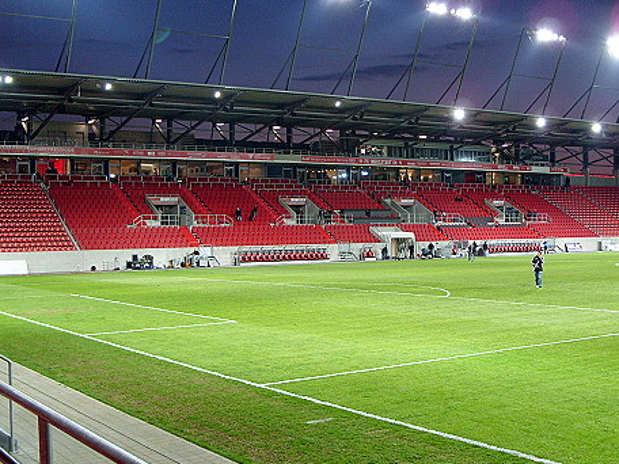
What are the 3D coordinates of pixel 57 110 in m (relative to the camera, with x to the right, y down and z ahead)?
(-18.96, -9.17, 58.33)

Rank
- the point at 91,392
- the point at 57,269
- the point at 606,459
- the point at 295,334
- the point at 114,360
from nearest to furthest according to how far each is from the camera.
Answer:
the point at 606,459 → the point at 91,392 → the point at 114,360 → the point at 295,334 → the point at 57,269

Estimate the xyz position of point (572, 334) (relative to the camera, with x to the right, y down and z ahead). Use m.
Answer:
(6.22, 2.43, 17.90)

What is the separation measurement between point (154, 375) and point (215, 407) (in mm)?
3078

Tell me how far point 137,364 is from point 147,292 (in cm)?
1754

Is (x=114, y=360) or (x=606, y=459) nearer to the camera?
(x=606, y=459)

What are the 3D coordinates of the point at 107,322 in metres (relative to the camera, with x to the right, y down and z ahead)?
(-5.76, 2.58, 22.14)

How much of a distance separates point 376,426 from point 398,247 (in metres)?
53.0

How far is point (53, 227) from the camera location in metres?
52.2

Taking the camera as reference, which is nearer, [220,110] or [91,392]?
[91,392]

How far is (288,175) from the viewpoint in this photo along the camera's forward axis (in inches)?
3052

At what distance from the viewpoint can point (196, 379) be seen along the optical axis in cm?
1354

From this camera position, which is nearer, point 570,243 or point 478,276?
point 478,276

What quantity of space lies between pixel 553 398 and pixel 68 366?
9037 millimetres

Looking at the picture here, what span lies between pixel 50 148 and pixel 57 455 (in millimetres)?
57634

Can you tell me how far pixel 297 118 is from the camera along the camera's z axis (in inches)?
2601

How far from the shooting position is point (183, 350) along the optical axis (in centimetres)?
1677

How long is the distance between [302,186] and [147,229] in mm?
20272

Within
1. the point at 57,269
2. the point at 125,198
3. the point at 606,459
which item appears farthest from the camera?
the point at 125,198

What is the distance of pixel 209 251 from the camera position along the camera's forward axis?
178 feet

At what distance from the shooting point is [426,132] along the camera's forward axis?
244ft

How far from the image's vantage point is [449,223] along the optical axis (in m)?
70.9

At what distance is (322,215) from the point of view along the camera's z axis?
66059 millimetres
